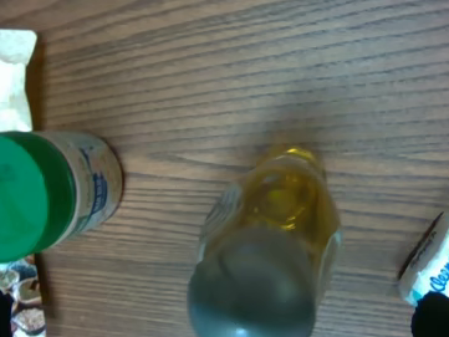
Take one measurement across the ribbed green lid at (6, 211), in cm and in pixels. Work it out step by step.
Real span ≈ 6.3 cm
Endpoints: (0, 133), (11, 260)
Apparent span = √((11 − 0)² + (260 − 133)²) = 127 px
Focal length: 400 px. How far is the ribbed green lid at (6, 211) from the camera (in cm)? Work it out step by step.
Depth = focal length × real span ÷ apparent span = 400 × 6.3 ÷ 127 = 19.8 cm
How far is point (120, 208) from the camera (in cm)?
27.7
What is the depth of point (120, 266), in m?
0.280
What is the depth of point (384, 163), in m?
0.239
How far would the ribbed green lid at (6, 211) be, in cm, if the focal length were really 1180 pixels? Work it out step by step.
Depth = focal length × real span ÷ apparent span = 1180 × 6.3 ÷ 127 = 58.5 cm
